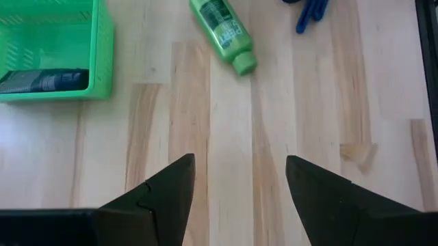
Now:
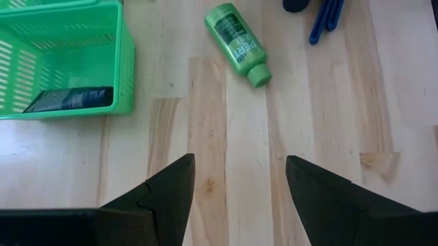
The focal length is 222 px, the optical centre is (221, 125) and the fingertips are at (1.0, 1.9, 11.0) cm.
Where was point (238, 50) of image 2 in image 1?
[223, 36]
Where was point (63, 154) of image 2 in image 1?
[34, 141]
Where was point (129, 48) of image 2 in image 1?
[107, 29]
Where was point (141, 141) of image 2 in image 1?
[119, 128]
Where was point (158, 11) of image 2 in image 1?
out of view
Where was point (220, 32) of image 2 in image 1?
[206, 16]
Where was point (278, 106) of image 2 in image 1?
[263, 96]
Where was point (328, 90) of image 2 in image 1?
[312, 81]
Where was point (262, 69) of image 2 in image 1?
[247, 56]
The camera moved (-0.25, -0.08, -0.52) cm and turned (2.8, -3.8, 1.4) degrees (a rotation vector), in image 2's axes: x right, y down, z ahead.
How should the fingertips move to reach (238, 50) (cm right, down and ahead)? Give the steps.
In image 1: (223, 36)
Lens distortion: small
Without the rotation = (223, 36) rotated by (-2.8, 3.8, -1.4) degrees = (236, 48)
Shift in x = 236 - 238 = -2 px, too small to triangulate
Depth ≈ 22.9 cm
Right of the camera = (x - centre x) * depth / focal length = (238 - 221) * 22.9 / 222 = 1.8 cm
Down from the camera = (y - centre y) * depth / focal length = (50 - 125) * 22.9 / 222 = -7.7 cm
Offset = (right, down, depth) - fingertips = (1.8, -7.7, 22.9) - (1.0, 1.9, 11.0) = (0.8, -9.6, 11.9) cm
If I closed now, would that point be between the fingertips? no
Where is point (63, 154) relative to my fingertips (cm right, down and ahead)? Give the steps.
In image 1: (34, 141)
Lens distortion: small
Without the rotation = (34, 141) rotated by (-2.8, 3.8, -1.4) degrees = (58, 155)
Shift in x = 58 - 63 = -5 px, too small to triangulate
Depth ≈ 25.1 cm
Right of the camera ≈ -18.1 cm
Down from the camera ≈ 3.4 cm
Offset = (right, down, depth) - fingertips = (-18.1, 3.4, 25.1) - (1.0, 1.9, 11.0) = (-19.1, 1.5, 14.1) cm
If I closed now, would that point be between the fingertips? no
